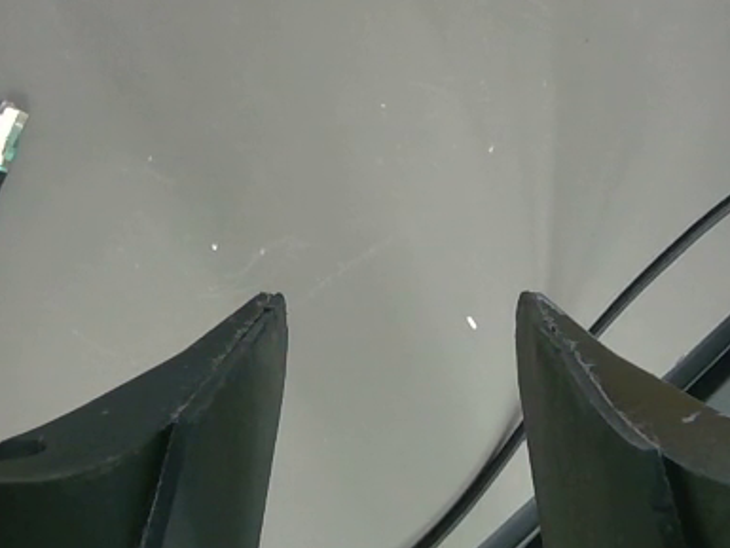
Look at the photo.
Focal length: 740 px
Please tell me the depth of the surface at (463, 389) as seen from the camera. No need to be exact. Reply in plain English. The distance between the lens and the surface at (463, 389) is 15 inches.
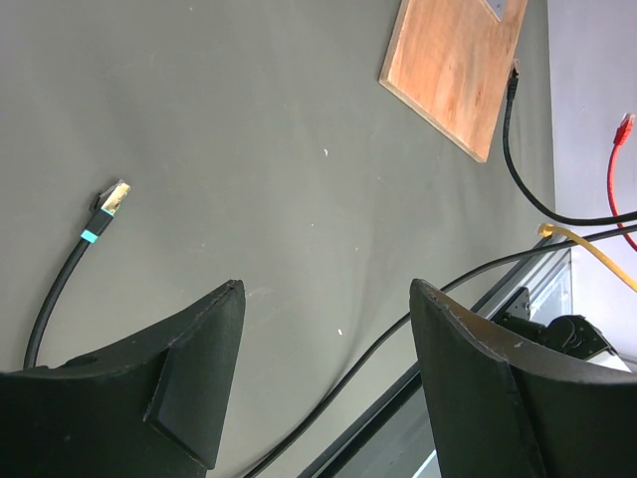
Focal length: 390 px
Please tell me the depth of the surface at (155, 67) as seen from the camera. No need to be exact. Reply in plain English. The distance between the lens and the surface at (155, 67) is 10 inches.
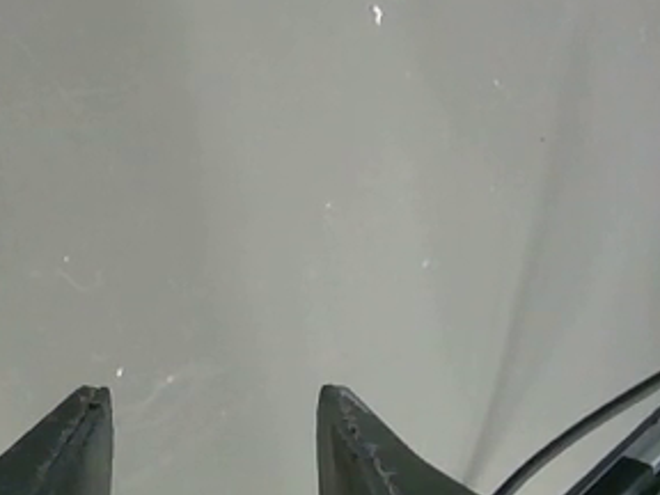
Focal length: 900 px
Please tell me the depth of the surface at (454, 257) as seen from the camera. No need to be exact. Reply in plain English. The distance between the lens and the surface at (454, 257) is 15 inches.
